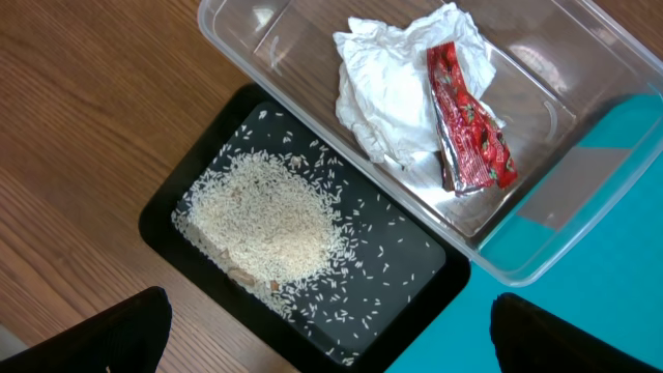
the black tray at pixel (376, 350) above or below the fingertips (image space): below
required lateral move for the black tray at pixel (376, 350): right
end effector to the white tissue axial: 23 centimeters
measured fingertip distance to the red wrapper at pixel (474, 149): 24 centimeters
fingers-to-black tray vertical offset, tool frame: down: 23 centimeters
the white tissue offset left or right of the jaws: right: 5 centimeters
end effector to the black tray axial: 17 centimeters
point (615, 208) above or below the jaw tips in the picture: above
